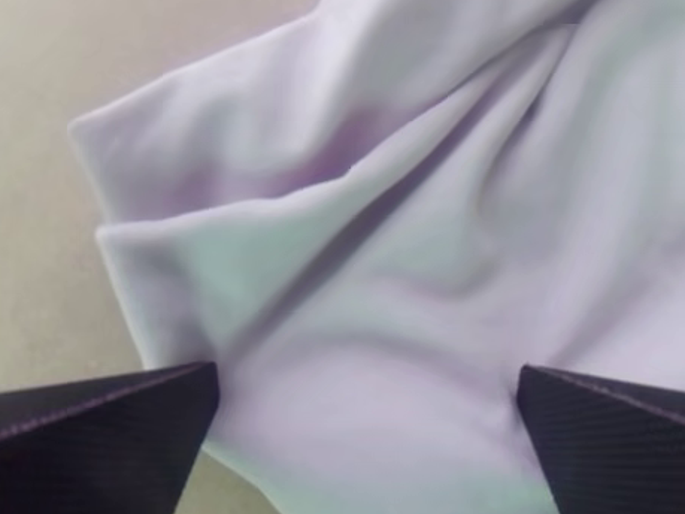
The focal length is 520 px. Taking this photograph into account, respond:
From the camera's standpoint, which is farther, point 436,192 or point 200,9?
point 200,9

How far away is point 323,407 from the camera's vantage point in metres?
0.108

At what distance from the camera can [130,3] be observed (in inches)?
5.50

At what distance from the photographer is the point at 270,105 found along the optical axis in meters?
0.101

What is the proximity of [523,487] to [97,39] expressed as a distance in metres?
0.168

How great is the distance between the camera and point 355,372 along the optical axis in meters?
0.109

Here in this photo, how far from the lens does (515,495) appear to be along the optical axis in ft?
0.328

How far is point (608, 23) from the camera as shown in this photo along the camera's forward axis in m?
0.115

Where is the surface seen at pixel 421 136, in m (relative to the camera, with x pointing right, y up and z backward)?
(0.017, 0.025, -0.106)

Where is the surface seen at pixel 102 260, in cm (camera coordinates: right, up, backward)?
(-6.5, -0.1, -12.8)

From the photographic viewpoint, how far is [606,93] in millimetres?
115

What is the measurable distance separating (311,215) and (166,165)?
3.2 centimetres

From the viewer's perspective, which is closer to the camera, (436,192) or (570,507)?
(570,507)

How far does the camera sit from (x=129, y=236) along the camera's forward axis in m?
0.098

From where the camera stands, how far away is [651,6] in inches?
4.60

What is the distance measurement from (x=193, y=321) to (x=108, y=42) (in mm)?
94

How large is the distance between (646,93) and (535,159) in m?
0.043

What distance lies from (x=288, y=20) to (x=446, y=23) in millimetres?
68

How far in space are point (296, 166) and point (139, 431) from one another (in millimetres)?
59

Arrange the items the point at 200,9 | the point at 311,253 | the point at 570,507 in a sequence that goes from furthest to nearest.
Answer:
the point at 200,9
the point at 311,253
the point at 570,507

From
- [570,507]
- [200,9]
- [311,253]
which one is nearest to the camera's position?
[570,507]

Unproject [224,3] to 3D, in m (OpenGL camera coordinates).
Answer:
(-0.039, 0.081, -0.149)
